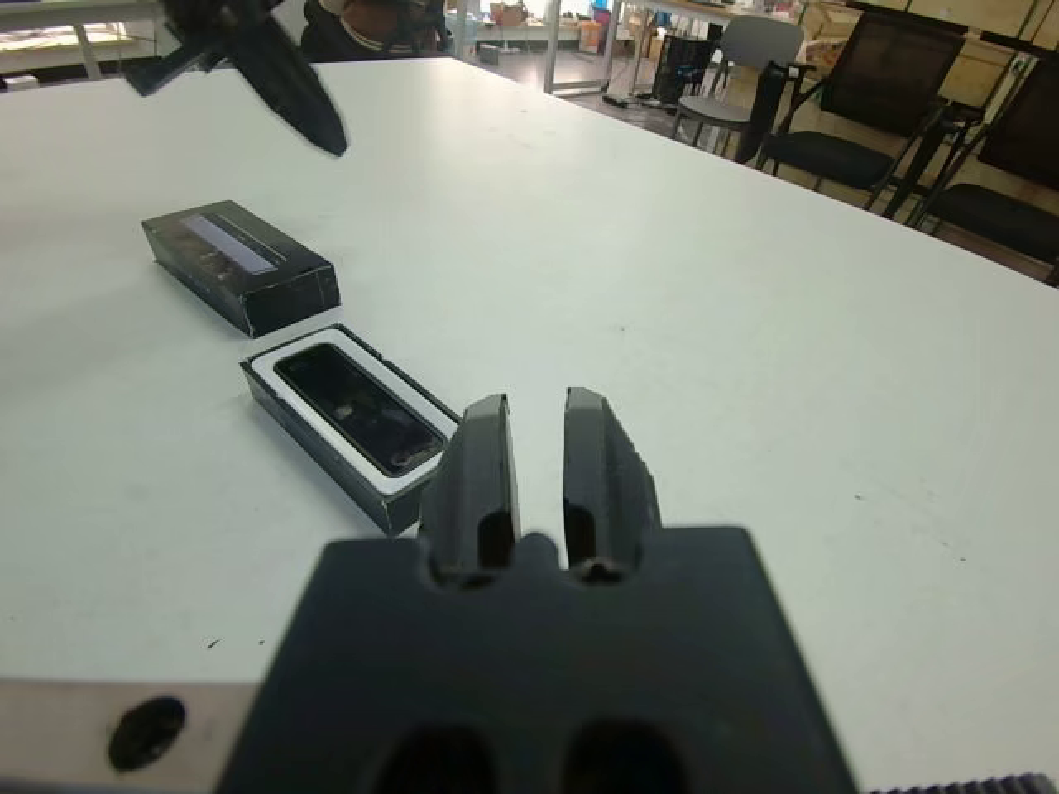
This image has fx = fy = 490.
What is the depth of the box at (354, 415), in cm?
20.5
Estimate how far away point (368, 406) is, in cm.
20.6
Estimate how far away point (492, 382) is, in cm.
25.7
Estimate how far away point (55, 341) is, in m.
0.241
